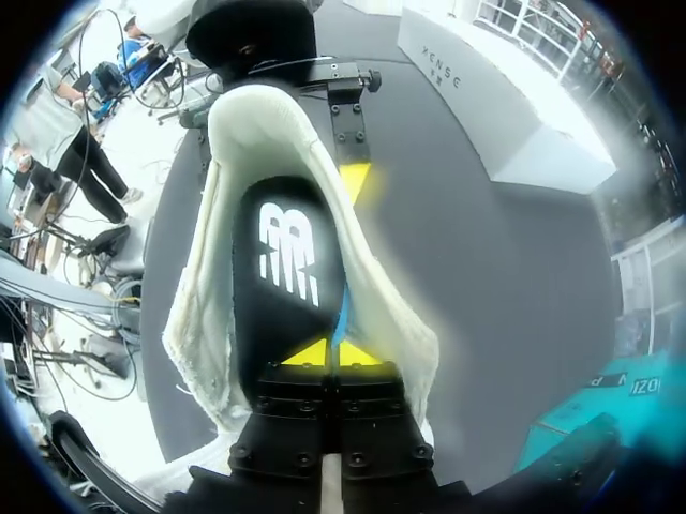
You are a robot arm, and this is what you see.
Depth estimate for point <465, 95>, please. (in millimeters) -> About 189 millimetres
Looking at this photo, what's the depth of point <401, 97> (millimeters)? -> About 232 millimetres
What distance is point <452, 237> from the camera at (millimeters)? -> About 178 millimetres
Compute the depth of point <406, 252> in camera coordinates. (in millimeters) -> About 175 millimetres
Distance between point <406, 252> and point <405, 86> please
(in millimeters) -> About 252 millimetres
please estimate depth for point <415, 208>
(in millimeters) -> About 185 millimetres
